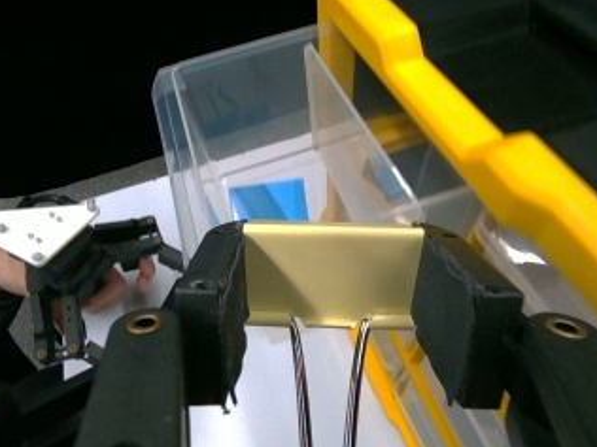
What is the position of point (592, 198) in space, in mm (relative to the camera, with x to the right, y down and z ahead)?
(75, -6, 107)

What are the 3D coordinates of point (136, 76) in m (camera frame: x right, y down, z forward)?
(-0.417, -0.381, 1.046)

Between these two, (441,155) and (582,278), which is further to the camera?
(441,155)

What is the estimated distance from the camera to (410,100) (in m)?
0.152

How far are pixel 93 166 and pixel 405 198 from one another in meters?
1.297

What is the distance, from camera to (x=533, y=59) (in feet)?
0.511

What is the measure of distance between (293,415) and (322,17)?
0.324m

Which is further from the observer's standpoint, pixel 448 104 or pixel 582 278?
pixel 448 104

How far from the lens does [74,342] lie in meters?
0.317

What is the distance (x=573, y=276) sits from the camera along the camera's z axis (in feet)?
0.356

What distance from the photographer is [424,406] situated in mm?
276

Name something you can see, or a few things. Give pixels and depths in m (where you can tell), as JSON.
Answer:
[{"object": "open clear plastic drawer", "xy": [267, 138]}, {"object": "gold binder clip", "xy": [327, 272]}, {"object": "upright clear divider", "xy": [352, 138]}, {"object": "blue clip", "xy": [269, 198], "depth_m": 0.225}]

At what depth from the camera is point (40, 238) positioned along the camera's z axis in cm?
29.7

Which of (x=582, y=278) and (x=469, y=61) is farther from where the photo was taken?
(x=469, y=61)

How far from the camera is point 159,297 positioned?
1.461 ft

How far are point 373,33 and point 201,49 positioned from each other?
3.282 feet

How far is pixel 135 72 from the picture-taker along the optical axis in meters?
1.037

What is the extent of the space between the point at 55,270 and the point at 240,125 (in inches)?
8.10
